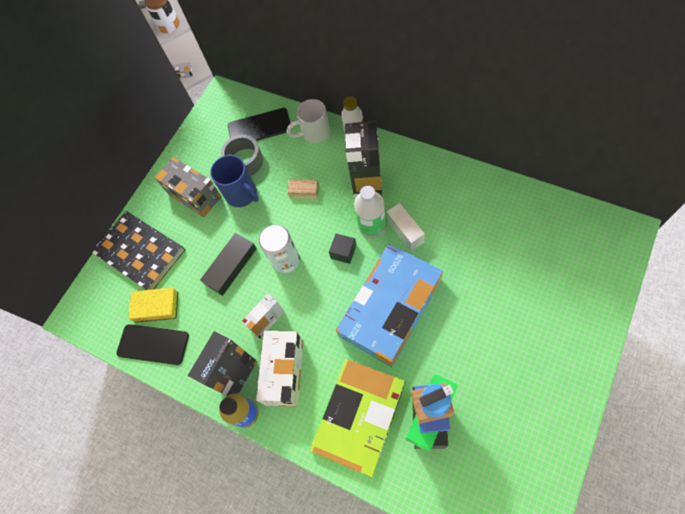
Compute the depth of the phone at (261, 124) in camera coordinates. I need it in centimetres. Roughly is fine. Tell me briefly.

Approximately 134 centimeters.

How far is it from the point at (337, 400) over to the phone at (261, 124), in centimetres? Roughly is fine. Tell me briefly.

72 centimeters

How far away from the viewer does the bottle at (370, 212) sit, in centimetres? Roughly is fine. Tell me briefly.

That's 109 centimeters.

